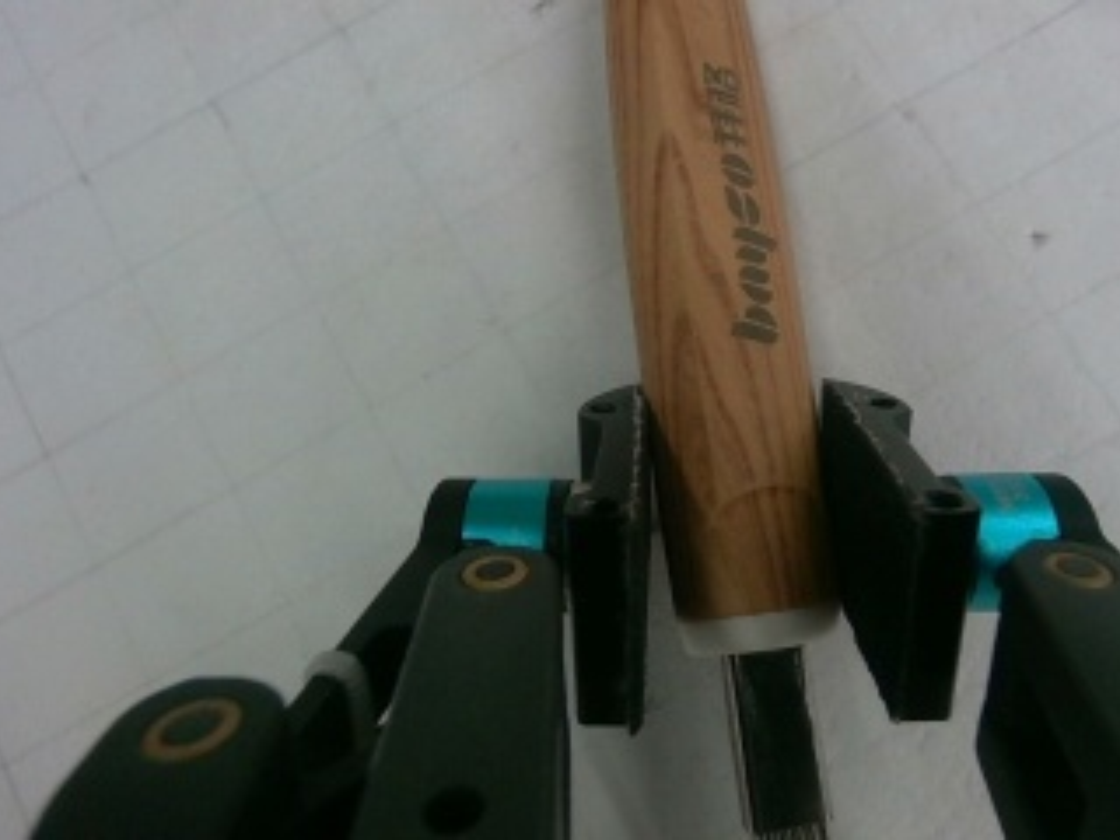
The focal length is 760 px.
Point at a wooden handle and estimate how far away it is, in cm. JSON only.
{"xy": [722, 344], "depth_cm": 8.6}
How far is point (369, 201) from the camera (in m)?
0.12
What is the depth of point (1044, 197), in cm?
11.5
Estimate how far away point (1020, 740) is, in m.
0.07
